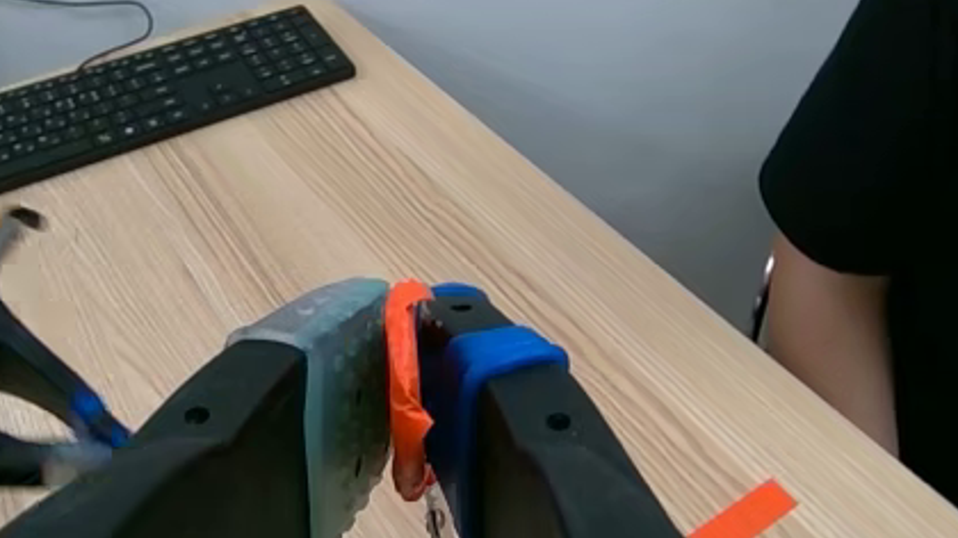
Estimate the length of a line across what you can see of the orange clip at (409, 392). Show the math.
Physical size: about 3.0 cm
Opposite edges: (407, 281), (412, 500)
Size in pixels = sqrt((412 - 407)^2 + (500 - 281)^2) = 219 px
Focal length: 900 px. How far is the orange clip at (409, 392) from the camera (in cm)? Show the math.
Distance = focal length * physical size / size in pixels = 900 * 3.0 / 219 = 12.3 cm
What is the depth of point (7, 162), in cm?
66.4
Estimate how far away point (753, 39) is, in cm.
85.7
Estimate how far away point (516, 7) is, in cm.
85.3
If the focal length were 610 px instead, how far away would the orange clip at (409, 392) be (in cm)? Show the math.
Distance = focal length * physical size / size in pixels = 610 * 3.0 / 219 = 8.4 cm
